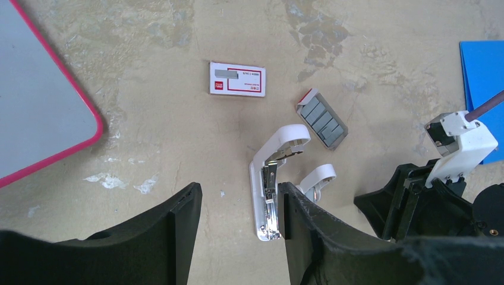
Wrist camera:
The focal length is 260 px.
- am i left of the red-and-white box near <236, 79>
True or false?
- false
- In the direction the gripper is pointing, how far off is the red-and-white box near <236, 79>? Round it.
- approximately 0.18 m
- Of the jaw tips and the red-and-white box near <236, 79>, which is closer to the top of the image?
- the red-and-white box near <236, 79>
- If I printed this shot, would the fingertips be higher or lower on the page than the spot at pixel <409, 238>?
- higher
